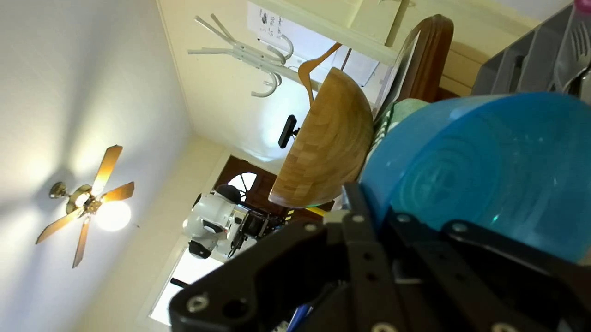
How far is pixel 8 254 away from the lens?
7.969ft

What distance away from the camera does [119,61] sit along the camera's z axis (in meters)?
2.838

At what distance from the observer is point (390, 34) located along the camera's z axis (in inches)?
33.01

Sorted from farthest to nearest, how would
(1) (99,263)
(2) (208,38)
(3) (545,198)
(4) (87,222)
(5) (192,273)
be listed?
(5) (192,273) > (1) (99,263) > (2) (208,38) > (4) (87,222) > (3) (545,198)

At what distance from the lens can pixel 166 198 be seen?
484.8 centimetres

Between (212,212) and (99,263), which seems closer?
(212,212)

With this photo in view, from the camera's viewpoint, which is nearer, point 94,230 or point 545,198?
point 545,198

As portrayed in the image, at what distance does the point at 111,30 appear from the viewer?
261.0cm

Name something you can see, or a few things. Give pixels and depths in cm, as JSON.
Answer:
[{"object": "bowl", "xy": [461, 161], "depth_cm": 18.7}]

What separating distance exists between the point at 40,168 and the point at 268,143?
2683mm

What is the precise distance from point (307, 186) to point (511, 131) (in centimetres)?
40.7

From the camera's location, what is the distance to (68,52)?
2.282 meters

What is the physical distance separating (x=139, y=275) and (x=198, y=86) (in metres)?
2.580

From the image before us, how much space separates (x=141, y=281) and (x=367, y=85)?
3.776 metres

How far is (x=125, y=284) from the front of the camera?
4394 millimetres

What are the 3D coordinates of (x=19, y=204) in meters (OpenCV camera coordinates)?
(-1.926, 0.260, 2.340)

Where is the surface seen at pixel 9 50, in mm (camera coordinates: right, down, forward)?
(-1595, -643, 1871)

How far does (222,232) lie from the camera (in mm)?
1233
